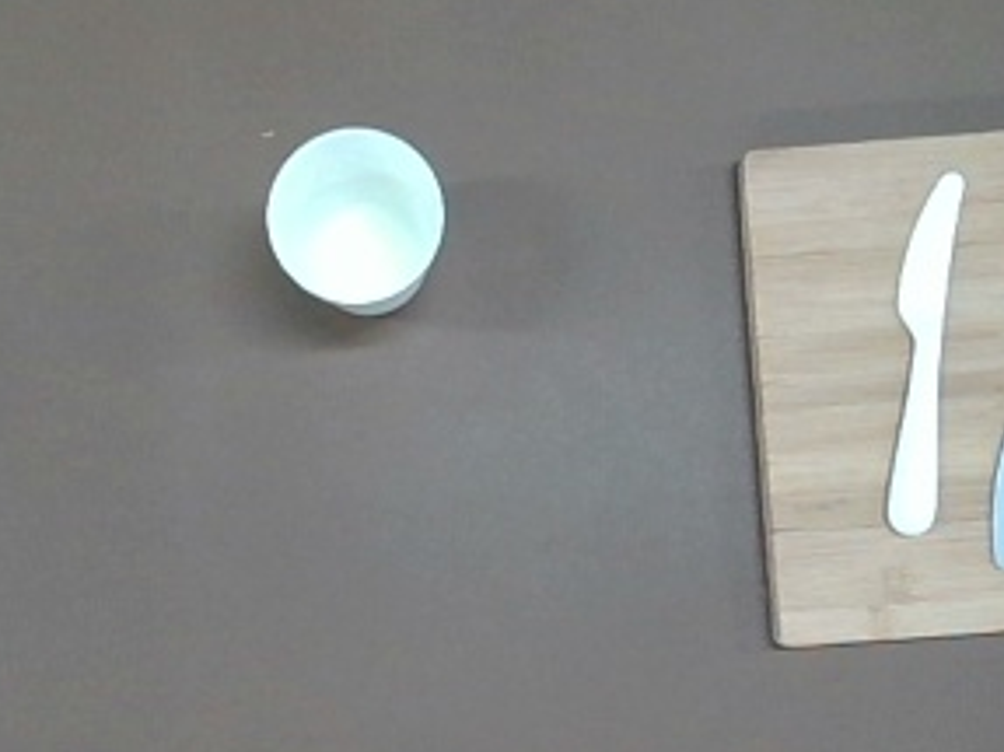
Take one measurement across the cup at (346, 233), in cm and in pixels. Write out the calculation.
Real size ~ 8.1 cm
Edges: (315, 296), (395, 137)
Size in the image = sqrt((395 - 315)**2 + (296 - 137)**2) = 178 px
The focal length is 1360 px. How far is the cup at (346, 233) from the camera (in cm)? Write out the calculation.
Depth = focal length * real size / size in the image = 1360 * 8.1 / 178 = 61.9 cm
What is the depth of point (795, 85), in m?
0.661
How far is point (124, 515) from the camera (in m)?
0.669
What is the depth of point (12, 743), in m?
0.670
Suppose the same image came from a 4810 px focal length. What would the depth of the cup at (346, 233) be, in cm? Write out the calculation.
Depth = focal length * real size / size in the image = 4810 * 8.1 / 178 = 218.9 cm
